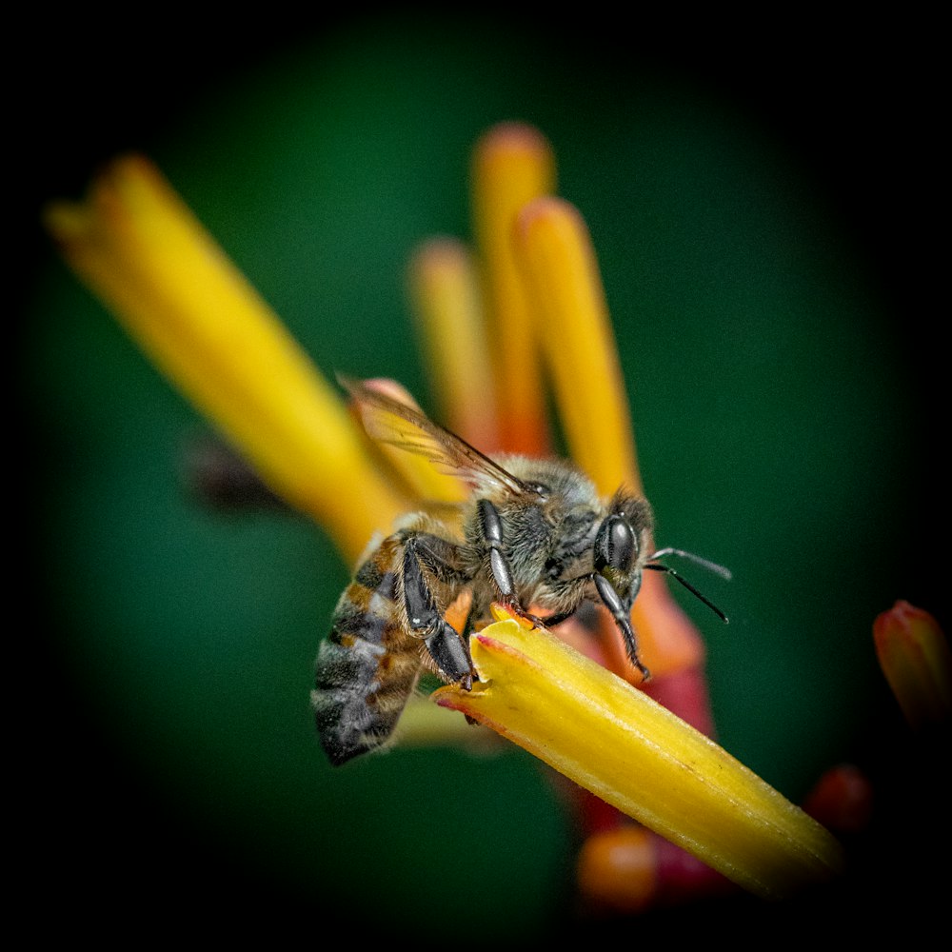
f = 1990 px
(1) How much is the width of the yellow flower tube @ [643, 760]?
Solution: 0.3 centimeters
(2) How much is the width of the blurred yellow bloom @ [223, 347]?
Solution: 0.4 centimeters
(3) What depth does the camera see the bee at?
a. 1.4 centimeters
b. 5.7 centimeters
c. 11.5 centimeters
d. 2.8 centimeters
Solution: b
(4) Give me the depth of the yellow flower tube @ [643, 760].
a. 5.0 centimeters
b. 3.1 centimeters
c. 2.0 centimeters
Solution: a
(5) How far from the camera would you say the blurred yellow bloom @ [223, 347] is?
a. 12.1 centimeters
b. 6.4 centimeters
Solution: b
